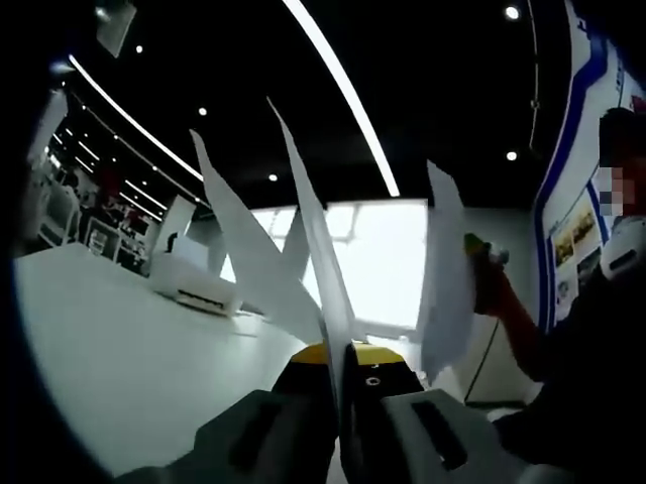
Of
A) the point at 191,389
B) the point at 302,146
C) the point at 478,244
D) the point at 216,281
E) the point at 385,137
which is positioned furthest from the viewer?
the point at 302,146

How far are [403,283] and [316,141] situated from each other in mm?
2093

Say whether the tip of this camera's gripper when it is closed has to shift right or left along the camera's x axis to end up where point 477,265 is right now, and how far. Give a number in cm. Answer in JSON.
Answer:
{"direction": "right", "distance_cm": 24.0}

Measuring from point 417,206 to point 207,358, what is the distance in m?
3.000

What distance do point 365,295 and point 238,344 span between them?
89.44 inches

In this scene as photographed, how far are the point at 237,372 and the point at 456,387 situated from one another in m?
0.453

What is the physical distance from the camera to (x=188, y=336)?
304 mm

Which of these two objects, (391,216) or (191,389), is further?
(391,216)

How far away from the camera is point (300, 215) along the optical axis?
3.826 meters

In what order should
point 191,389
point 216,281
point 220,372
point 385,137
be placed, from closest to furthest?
1. point 191,389
2. point 220,372
3. point 216,281
4. point 385,137

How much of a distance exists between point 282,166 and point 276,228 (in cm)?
132.2

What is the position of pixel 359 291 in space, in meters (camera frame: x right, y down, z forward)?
(0.249, 0.606, 2.633)

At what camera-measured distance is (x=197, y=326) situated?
40.5 cm

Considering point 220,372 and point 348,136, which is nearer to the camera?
point 220,372

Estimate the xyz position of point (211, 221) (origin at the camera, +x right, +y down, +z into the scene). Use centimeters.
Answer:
(-371.8, -64.8, 534.4)

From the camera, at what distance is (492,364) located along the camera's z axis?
143.0 centimetres

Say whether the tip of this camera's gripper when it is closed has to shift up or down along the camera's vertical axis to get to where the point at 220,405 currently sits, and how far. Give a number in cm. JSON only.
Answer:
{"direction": "down", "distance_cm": 11.0}

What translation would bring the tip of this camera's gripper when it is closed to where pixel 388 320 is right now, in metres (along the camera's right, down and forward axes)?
(0.554, 0.827, 2.175)

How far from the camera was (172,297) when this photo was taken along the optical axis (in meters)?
0.571

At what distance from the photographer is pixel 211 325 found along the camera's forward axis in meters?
0.482

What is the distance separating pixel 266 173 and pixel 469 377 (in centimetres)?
396.6

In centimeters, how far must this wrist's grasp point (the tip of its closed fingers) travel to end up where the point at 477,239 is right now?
27.6

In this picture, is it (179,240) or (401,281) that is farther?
(401,281)

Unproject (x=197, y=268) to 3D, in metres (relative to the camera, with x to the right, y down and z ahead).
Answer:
(-0.530, 0.093, 0.660)

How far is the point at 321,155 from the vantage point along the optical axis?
2752mm

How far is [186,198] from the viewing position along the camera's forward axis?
14.636 feet

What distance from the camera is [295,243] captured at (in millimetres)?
3570
